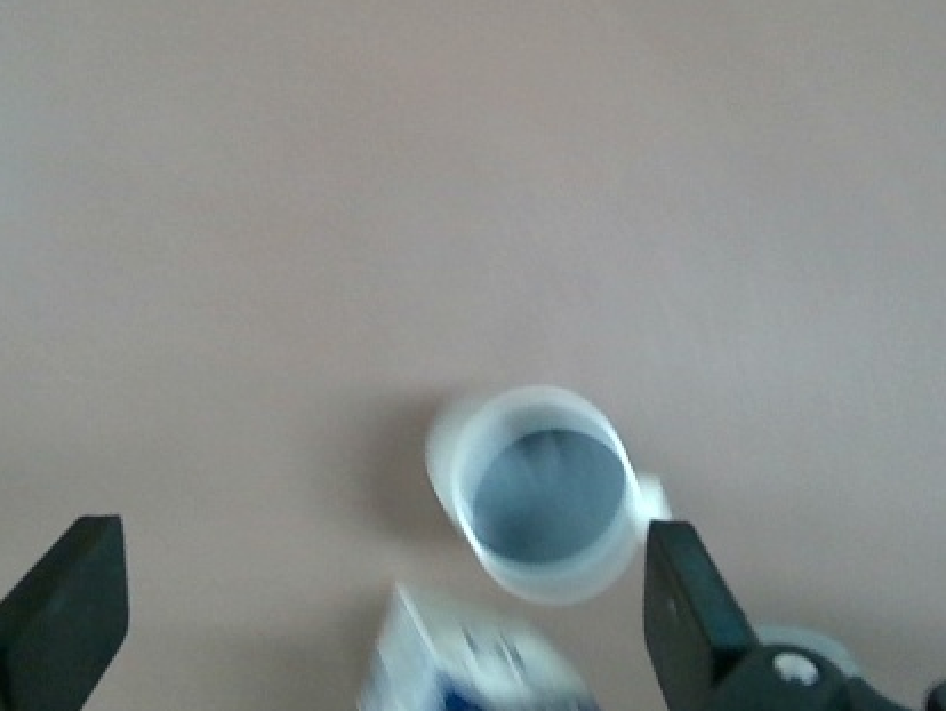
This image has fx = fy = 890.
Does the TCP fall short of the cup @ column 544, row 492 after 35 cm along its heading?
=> No
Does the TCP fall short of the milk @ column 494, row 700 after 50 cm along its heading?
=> No
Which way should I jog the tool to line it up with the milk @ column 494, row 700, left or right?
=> right
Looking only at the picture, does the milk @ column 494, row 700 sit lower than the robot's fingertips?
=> Yes
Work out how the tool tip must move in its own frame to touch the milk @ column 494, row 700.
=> Right: 3.3 cm, down: 15.0 cm, forward: 19.7 cm
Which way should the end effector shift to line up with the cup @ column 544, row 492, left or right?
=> right
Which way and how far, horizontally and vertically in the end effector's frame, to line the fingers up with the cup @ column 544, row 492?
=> Right: 6.0 cm, down: 8.2 cm
